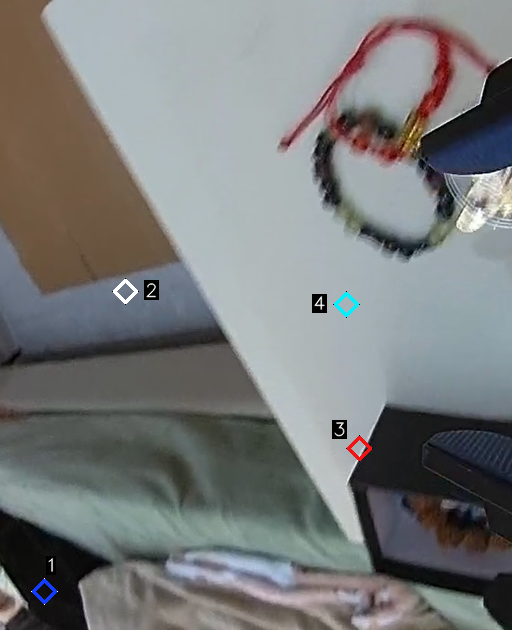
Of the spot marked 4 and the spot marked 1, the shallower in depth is the spot marked 4.
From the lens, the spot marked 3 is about 36.2 cm away.
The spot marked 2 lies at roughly 116.2 cm from the camera.
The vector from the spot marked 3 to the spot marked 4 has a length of 11.9 cm.
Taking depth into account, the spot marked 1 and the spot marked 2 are 68.6 cm apart.
